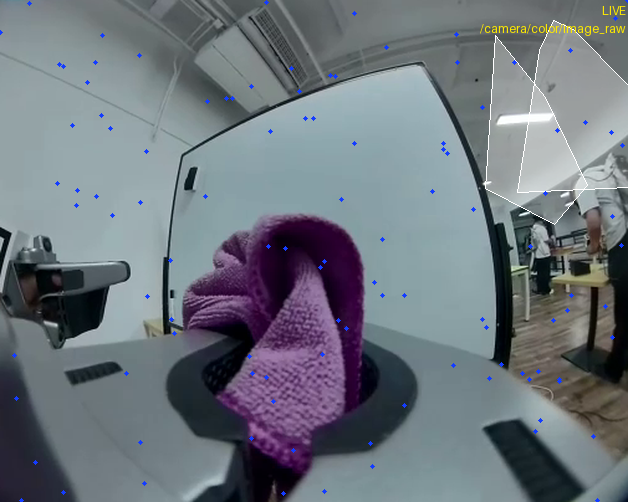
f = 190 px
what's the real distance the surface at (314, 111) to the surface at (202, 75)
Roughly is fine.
About 1.95 metres.
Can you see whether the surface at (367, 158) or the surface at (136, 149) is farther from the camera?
The surface at (136, 149).
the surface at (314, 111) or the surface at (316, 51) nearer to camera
The surface at (314, 111).
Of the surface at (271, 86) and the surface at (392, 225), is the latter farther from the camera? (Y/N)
N.
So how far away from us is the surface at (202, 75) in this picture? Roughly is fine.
About 1.26 metres.
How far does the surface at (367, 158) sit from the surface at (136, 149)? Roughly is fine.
About 1.48 metres.
